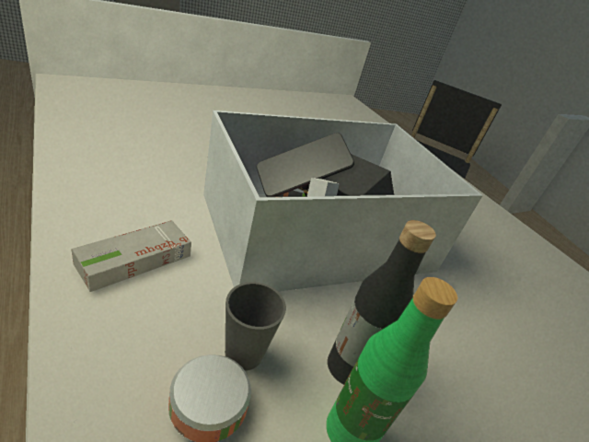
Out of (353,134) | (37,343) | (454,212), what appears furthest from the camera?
(353,134)

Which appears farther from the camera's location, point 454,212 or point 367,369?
point 454,212

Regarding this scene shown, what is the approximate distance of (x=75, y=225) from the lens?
60.9 centimetres

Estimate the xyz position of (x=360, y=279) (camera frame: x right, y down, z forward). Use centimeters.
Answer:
(10.9, 9.7, 65.1)

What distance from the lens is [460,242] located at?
824 millimetres

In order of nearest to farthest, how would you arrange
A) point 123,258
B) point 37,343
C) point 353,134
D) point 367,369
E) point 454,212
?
point 367,369
point 37,343
point 123,258
point 454,212
point 353,134

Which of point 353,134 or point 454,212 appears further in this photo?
point 353,134

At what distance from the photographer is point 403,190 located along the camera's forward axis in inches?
31.13

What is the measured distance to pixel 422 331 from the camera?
323mm

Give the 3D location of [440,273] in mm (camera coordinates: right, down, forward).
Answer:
(269, 96, 723)

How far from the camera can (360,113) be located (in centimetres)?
134.1

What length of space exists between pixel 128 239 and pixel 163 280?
0.08m

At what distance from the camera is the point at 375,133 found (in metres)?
0.80

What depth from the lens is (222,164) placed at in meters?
0.61

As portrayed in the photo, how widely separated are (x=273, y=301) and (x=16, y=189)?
213.0 centimetres

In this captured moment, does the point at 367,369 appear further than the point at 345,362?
No

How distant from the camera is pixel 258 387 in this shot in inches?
18.26

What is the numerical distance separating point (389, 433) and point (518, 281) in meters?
0.46

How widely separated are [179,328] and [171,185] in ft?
1.09

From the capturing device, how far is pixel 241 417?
0.41 metres

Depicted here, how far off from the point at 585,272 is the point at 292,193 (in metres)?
0.66

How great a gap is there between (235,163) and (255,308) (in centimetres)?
20.1

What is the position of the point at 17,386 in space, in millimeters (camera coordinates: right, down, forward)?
(-904, 538, 1280)
